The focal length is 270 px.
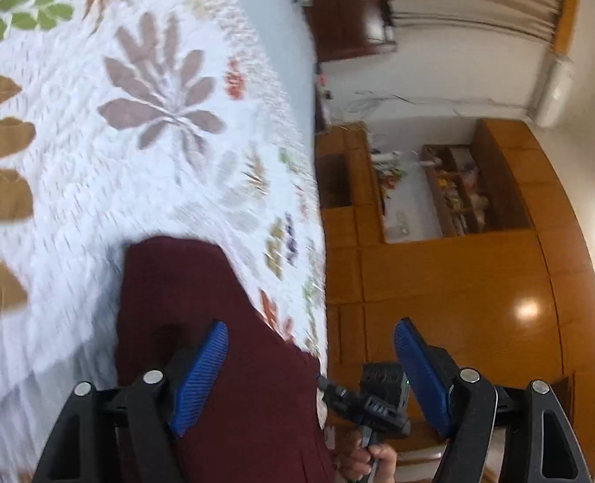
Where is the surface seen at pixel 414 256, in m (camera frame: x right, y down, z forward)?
(0.739, 0.095, 1.608)

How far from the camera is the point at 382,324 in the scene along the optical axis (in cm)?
148.9

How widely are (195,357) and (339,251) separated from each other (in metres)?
1.71

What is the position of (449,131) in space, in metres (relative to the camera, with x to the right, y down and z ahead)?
(1.492, -1.117, 2.226)

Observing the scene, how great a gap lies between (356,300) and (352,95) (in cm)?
160.6

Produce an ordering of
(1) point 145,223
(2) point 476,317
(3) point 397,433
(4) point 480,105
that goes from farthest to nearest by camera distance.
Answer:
1. (4) point 480,105
2. (2) point 476,317
3. (3) point 397,433
4. (1) point 145,223

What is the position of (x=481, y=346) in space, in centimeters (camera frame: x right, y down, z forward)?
(109.0, 62.4, 124.8)

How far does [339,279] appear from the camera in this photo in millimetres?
1682

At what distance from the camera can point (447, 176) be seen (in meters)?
2.26

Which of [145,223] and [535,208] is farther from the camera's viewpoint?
[535,208]

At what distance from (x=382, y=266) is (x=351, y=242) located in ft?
0.87

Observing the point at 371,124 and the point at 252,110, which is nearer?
the point at 252,110

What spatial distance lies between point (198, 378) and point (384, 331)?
1566 mm

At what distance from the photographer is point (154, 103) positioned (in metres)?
0.17

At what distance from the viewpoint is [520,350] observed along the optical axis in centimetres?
114.4

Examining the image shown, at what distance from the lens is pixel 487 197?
2051mm

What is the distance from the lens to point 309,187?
0.69 m

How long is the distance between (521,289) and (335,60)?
1.98 metres

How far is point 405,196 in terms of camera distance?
2487 millimetres

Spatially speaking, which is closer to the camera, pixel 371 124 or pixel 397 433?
pixel 397 433

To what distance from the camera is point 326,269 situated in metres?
1.73

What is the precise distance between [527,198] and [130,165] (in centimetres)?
237.9

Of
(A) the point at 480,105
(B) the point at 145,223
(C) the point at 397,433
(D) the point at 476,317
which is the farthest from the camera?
(A) the point at 480,105
